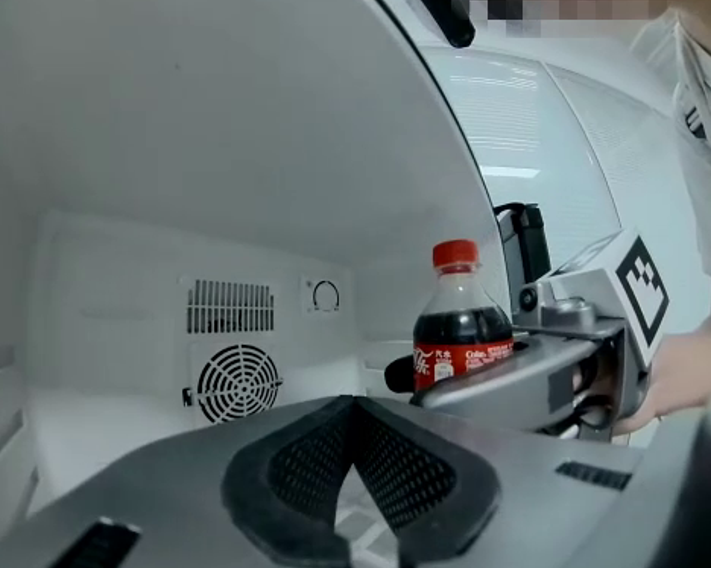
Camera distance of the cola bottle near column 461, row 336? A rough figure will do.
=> 11 cm
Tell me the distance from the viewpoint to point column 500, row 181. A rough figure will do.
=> 196 cm
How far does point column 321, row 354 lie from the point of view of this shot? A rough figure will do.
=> 27 cm
